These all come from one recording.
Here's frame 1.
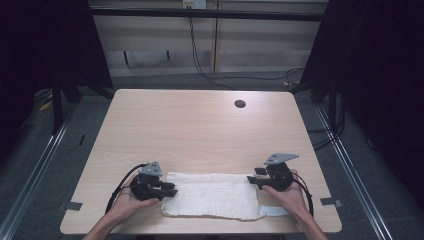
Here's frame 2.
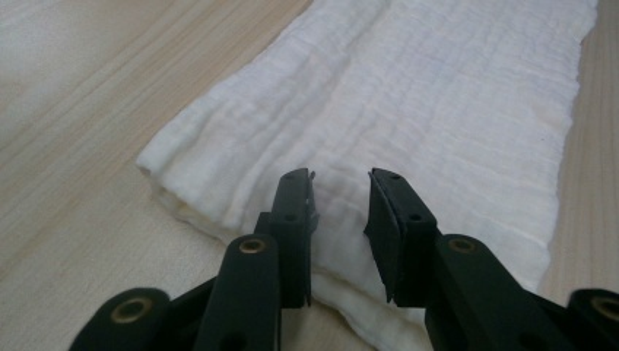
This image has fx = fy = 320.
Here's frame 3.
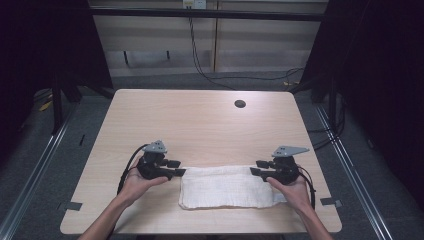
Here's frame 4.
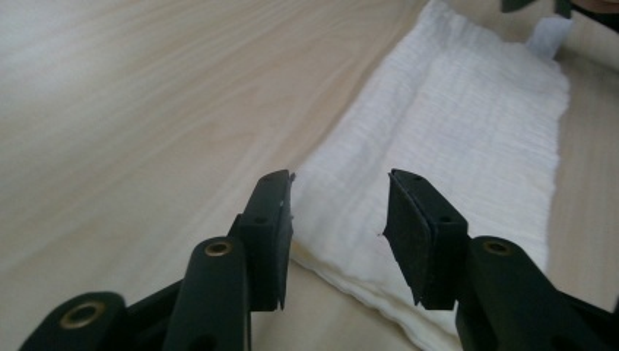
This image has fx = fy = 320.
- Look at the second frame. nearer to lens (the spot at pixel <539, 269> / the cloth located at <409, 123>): the spot at pixel <539, 269>
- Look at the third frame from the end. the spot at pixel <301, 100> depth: 12 cm
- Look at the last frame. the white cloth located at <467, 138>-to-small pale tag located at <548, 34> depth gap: 12 cm
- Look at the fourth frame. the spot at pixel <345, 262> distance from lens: 15 cm
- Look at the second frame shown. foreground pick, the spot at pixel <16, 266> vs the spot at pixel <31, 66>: the spot at pixel <16, 266>
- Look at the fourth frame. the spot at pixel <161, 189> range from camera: 15 cm
